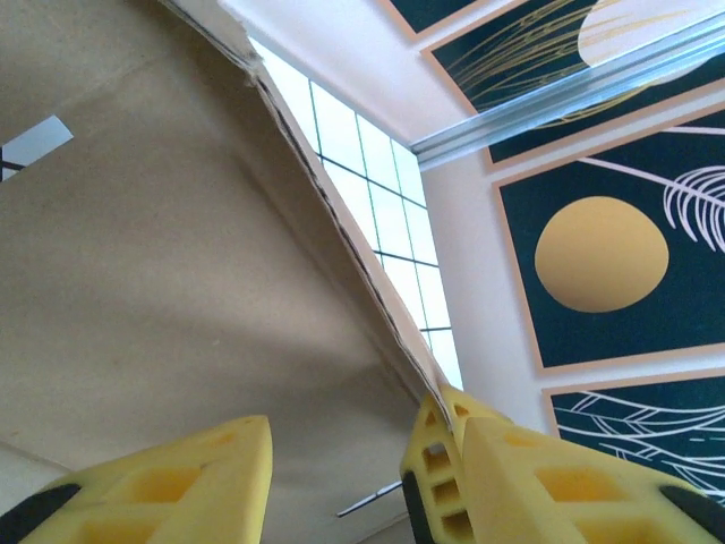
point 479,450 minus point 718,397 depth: -50.5 centimeters
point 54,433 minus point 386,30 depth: -35.5 centimeters
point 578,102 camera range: 69.4 centimeters
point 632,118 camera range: 66.7 centimeters
